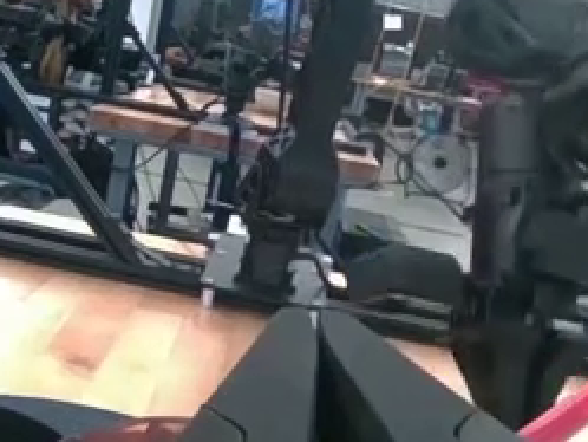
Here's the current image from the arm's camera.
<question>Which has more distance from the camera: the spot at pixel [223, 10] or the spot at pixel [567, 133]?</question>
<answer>the spot at pixel [223, 10]</answer>
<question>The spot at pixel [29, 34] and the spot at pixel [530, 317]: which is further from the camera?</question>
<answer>the spot at pixel [29, 34]</answer>
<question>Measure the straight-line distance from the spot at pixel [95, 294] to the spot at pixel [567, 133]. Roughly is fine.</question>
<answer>0.49 m</answer>
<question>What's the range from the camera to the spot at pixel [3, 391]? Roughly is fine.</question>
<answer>0.54 m</answer>
